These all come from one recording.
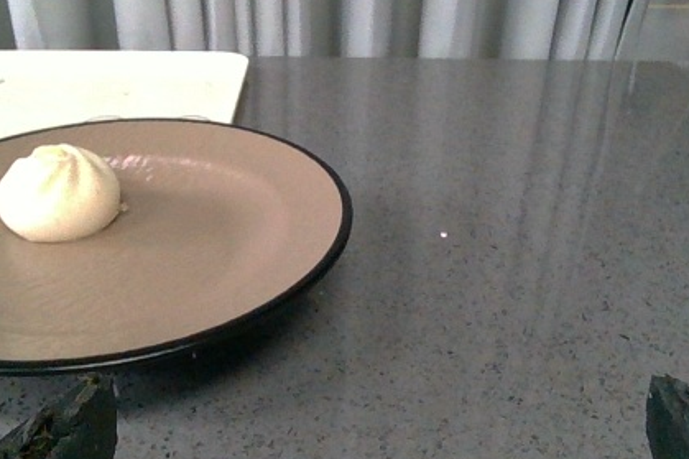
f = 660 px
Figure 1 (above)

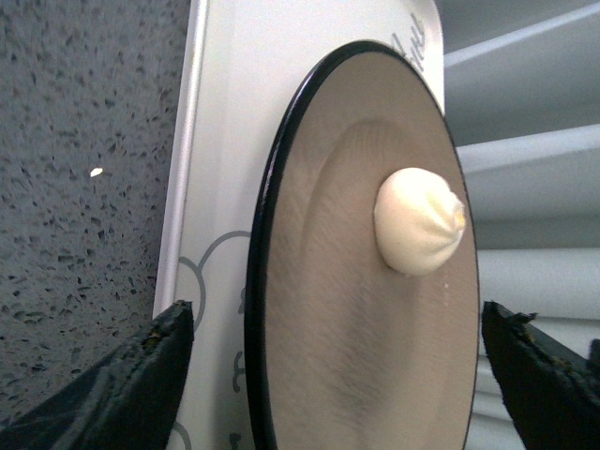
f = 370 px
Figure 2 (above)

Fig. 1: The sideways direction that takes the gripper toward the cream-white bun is left.
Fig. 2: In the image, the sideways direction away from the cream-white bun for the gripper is left.
